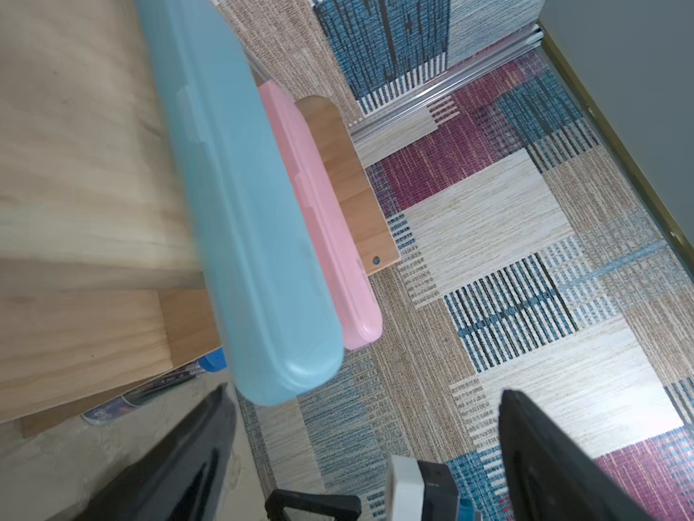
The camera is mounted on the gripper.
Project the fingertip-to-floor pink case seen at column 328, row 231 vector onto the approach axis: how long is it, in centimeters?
14.3
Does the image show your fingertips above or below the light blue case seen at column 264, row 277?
Below.
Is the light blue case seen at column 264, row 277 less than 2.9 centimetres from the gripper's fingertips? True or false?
False.
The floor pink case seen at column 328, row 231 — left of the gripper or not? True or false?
True.
